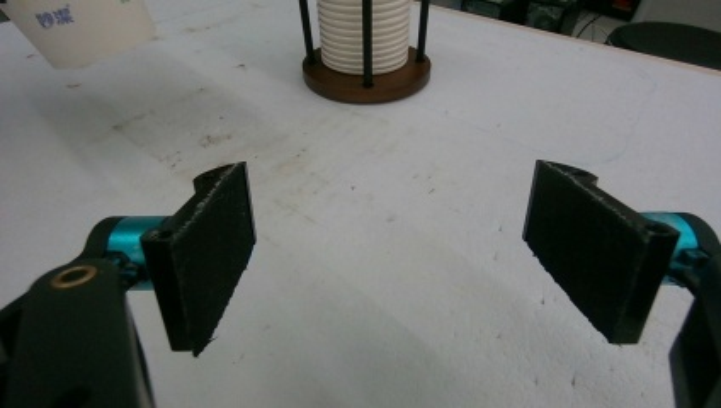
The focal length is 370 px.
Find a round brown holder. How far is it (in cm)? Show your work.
Position in the image: (337, 85)
Endpoints: (305, 75), (429, 75)
Size in pixels = 429 - 305 = 124 px
Physical size ≈ 9.7 cm
Distance = focal length · physical size / size in pixels = 370 · 9.7 / 124 = 28.9 cm
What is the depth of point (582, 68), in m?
0.314
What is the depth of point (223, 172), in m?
0.096
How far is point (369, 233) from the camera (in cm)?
18.5
